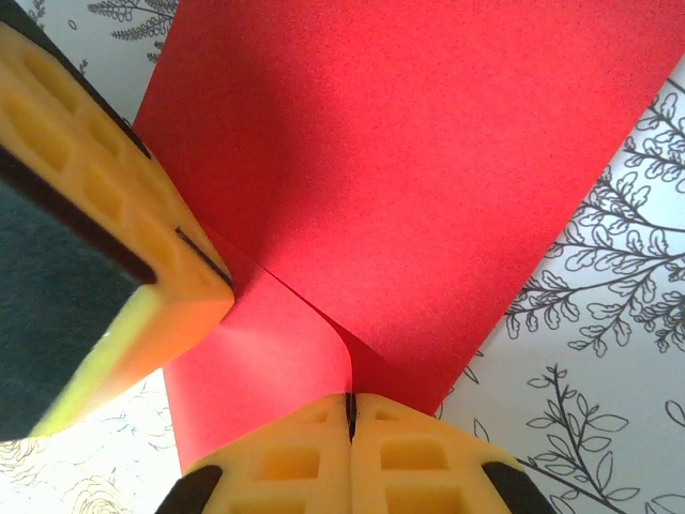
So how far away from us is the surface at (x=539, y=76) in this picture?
78 mm
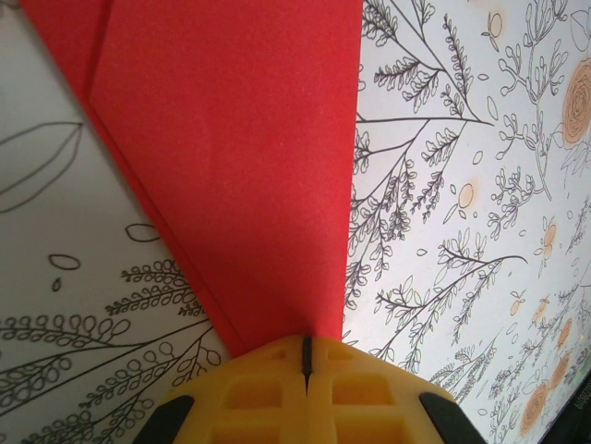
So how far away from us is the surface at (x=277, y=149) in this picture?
74 mm
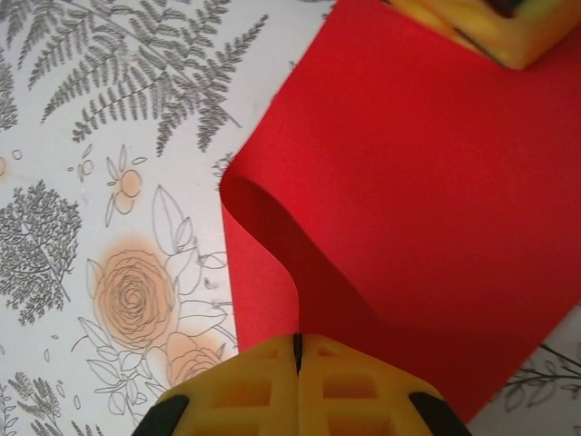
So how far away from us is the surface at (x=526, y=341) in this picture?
86 mm
